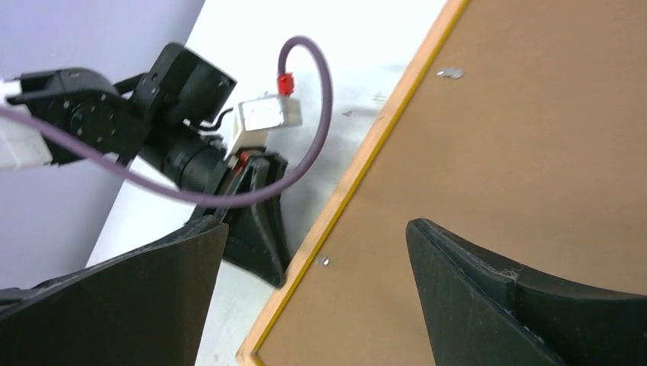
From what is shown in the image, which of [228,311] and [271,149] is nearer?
[228,311]

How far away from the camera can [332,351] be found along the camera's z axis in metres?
0.280

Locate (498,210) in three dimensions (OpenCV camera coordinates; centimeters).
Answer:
(13.0, 2.1, 24.1)

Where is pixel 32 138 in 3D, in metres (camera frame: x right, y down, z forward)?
(-0.211, -0.032, 0.239)

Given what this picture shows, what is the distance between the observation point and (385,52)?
0.352m

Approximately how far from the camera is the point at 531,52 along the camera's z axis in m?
0.265

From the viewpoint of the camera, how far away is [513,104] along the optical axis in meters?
0.259

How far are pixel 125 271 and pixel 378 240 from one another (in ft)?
0.748

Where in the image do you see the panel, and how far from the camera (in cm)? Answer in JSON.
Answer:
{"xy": [519, 152], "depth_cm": 24.6}

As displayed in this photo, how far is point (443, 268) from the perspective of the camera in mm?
107

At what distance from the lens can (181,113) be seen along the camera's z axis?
1.016 feet

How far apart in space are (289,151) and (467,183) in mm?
206

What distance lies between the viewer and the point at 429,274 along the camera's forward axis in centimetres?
12.1

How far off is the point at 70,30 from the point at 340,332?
641mm

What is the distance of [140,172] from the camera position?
60.4cm

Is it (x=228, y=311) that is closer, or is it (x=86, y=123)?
(x=86, y=123)

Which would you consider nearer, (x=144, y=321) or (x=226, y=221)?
(x=144, y=321)

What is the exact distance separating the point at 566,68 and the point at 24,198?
773 mm
